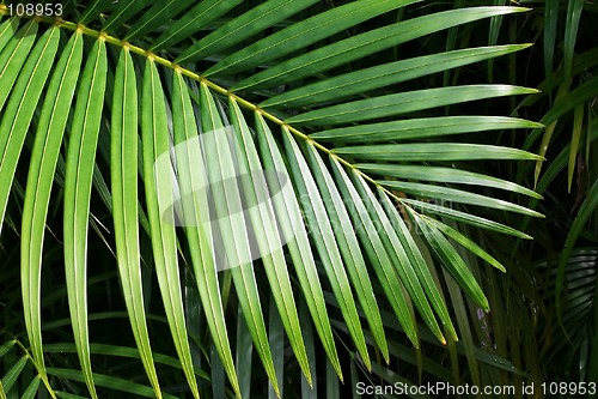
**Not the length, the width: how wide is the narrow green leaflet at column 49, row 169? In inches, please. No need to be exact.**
1

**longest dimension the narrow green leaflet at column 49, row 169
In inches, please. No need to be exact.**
17

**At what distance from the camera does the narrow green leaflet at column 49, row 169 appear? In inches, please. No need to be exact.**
46

